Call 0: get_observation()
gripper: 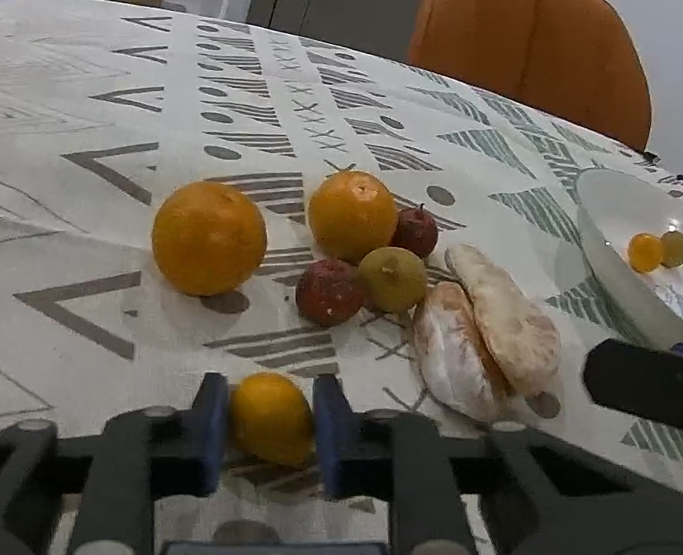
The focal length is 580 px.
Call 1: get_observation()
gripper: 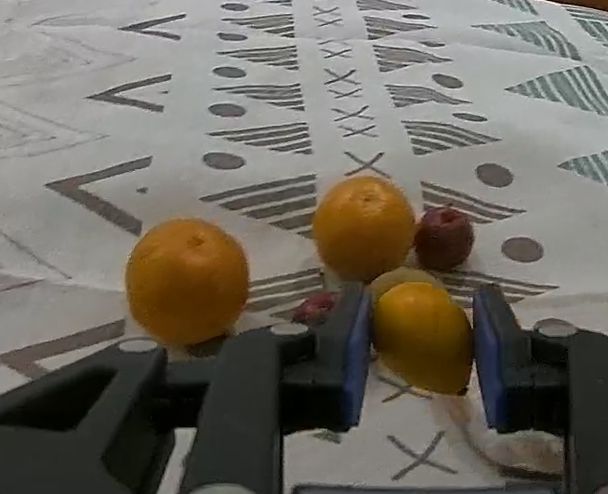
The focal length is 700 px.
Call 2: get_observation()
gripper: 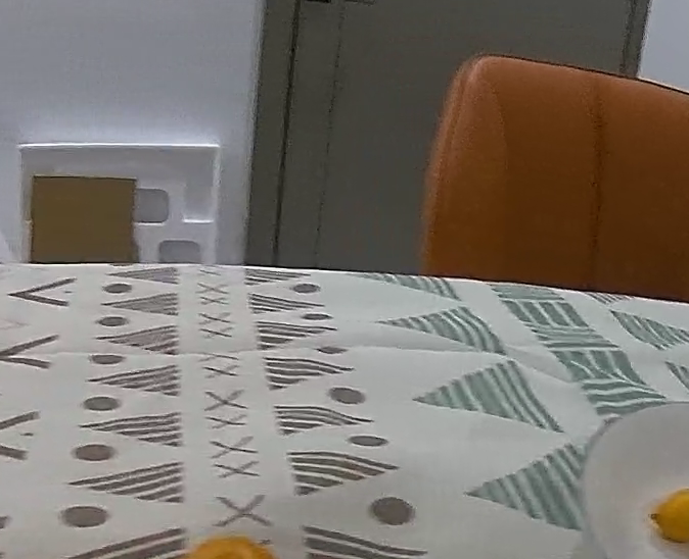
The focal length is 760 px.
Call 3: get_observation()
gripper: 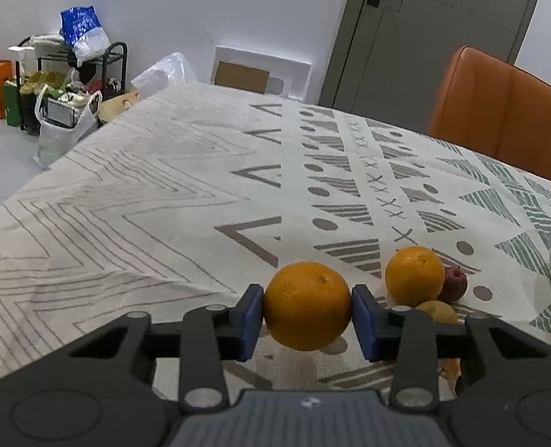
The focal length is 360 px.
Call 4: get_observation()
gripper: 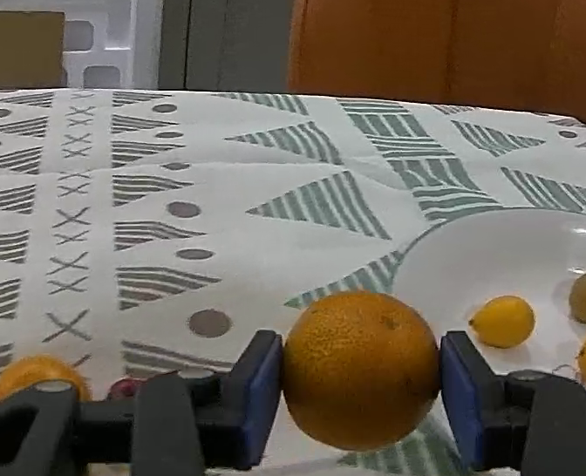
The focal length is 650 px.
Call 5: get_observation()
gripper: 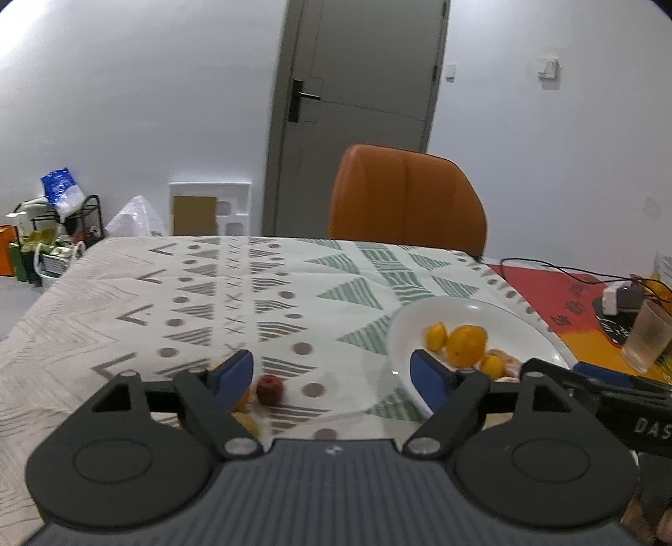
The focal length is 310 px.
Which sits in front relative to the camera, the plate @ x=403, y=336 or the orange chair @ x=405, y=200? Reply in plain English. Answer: The nearer one is the plate.
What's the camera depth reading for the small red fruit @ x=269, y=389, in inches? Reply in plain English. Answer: Roughly 8.9 inches.
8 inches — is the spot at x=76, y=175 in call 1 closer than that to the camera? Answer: No
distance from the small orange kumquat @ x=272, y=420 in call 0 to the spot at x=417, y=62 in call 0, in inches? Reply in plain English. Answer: The distance is about 24.9 inches.
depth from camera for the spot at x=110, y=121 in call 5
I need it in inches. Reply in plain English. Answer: It's roughly 47.1 inches from the lens.
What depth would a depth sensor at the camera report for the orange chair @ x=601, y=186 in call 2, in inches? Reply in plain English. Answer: Looks like 32.9 inches.
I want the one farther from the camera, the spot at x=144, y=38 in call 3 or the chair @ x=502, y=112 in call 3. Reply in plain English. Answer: Probably the spot at x=144, y=38 in call 3.
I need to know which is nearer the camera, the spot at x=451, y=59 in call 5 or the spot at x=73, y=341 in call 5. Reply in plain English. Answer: The spot at x=73, y=341 in call 5, it seems.
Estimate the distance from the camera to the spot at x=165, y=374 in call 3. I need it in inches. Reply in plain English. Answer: The depth is 5.9 inches.
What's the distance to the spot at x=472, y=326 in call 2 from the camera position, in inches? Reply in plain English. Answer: The camera is 18.7 inches from the spot at x=472, y=326 in call 2.
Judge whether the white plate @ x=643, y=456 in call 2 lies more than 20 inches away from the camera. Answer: No
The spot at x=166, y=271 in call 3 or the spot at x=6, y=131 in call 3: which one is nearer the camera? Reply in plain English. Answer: Looks like the spot at x=166, y=271 in call 3.
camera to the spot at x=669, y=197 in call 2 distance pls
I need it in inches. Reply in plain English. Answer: Roughly 32.9 inches.
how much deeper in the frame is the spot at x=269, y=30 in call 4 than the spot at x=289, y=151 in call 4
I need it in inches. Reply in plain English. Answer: About 48.6 inches.
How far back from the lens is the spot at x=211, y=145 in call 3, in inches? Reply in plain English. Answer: It's about 12.9 inches away.
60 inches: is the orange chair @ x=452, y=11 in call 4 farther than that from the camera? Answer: No
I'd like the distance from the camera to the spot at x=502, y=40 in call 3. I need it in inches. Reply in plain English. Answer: It's 51.6 inches away.
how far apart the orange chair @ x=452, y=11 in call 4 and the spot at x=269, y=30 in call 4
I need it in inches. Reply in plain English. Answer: About 38.0 inches apart.
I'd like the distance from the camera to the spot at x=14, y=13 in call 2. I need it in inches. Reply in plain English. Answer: Looks like 59.2 inches.
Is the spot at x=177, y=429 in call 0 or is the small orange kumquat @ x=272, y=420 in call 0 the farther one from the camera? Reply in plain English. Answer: The more distant is the small orange kumquat @ x=272, y=420 in call 0.
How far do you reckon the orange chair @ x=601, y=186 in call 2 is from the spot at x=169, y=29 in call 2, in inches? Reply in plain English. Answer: About 42.8 inches, straight-line.
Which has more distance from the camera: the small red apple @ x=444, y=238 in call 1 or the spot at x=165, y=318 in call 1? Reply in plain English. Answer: That would be the small red apple @ x=444, y=238 in call 1.
